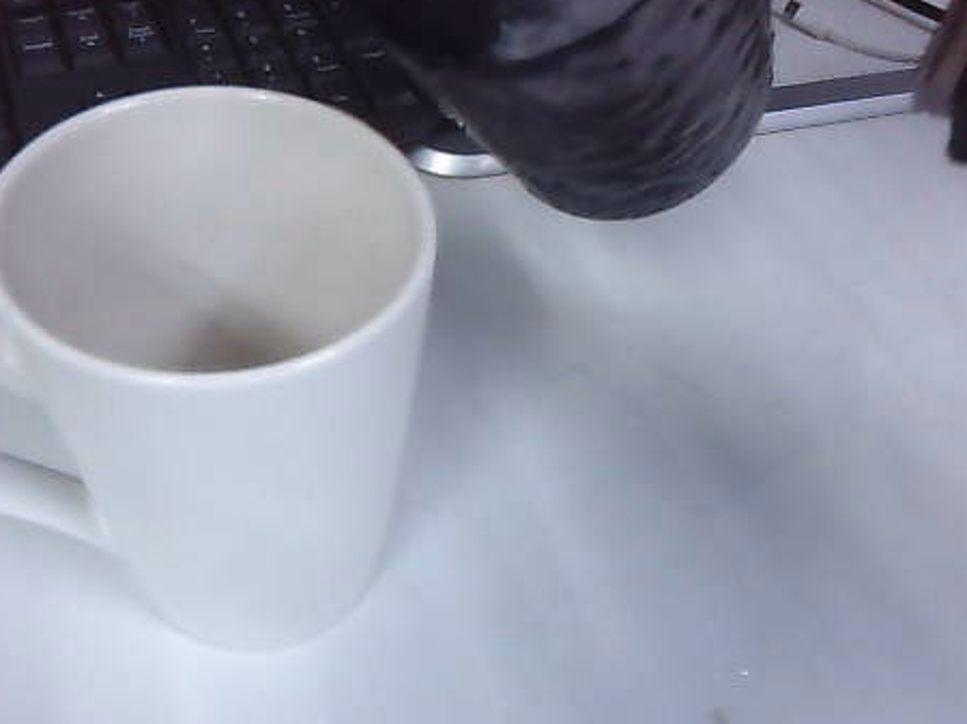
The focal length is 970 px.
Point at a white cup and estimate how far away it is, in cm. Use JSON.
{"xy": [203, 258], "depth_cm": 23.6}
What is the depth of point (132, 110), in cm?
20.5
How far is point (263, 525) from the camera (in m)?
0.204
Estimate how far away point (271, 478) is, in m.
0.190
